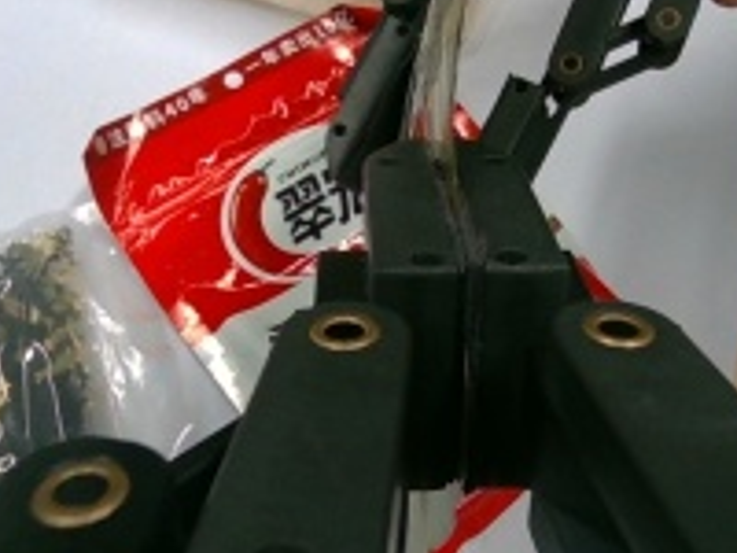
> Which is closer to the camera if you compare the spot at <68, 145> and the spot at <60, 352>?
The spot at <60, 352>.
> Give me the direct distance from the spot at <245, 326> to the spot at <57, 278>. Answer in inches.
3 in.
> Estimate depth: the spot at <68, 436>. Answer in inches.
11 in.
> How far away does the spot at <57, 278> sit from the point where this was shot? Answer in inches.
12 in.
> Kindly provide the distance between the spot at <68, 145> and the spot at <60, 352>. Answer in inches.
5 in.
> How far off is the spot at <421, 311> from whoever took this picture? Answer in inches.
3 in.
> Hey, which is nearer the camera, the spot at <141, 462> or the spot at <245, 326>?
The spot at <141, 462>.
